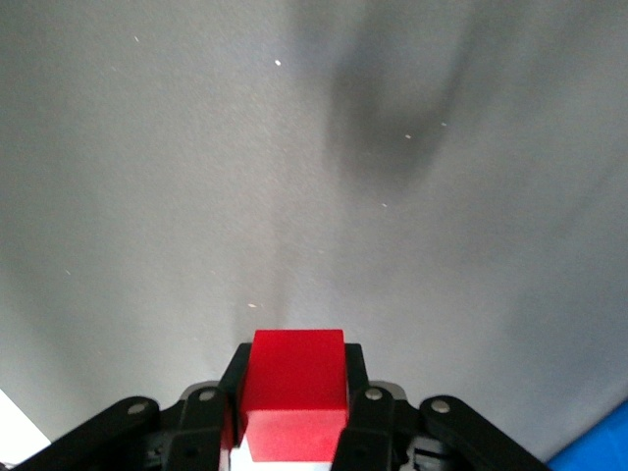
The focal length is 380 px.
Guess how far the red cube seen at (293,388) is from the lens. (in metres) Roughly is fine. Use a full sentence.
Looking through the camera, the red cube seen at (293,388) is about 0.12 m away.
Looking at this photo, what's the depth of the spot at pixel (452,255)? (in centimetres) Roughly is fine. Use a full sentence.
The spot at pixel (452,255) lies at roughly 23 cm from the camera.
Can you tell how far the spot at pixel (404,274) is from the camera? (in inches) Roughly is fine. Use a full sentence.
The spot at pixel (404,274) is at a depth of 10 in.
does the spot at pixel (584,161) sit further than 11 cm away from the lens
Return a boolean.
True
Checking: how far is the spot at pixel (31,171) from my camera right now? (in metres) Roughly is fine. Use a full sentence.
The z-distance from the camera to the spot at pixel (31,171) is 0.22 m.
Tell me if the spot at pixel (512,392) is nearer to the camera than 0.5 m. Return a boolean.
True
